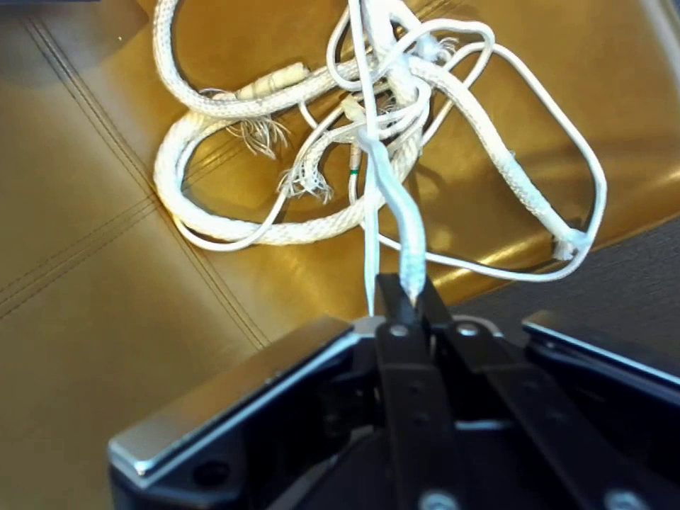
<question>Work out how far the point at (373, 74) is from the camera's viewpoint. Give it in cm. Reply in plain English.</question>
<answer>The distance from the camera to the point at (373, 74) is 39.3 cm.</answer>
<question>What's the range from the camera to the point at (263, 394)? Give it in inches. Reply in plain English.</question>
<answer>The distance between the lens and the point at (263, 394) is 4.0 in.</answer>
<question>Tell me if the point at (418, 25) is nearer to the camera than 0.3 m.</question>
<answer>No</answer>
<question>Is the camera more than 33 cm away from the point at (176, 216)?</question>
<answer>Yes</answer>
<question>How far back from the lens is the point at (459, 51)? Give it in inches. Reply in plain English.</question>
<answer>The distance from the camera to the point at (459, 51) is 15.6 in.</answer>
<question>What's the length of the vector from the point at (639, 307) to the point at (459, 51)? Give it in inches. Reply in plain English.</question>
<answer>Measured point to point, the point at (639, 307) and the point at (459, 51) are 44.8 in apart.</answer>
